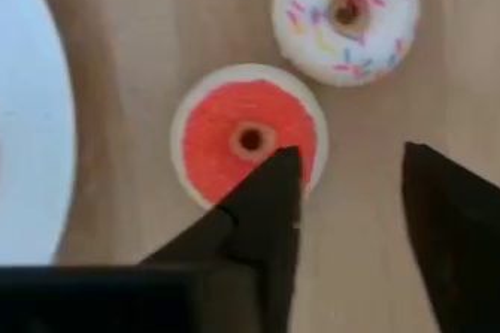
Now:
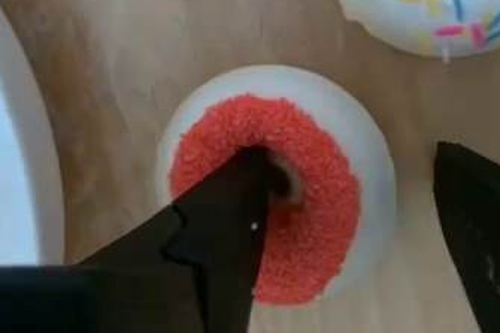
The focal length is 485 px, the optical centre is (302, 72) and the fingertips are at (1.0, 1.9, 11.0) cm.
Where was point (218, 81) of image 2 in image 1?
[215, 75]
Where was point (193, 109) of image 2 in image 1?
[196, 94]
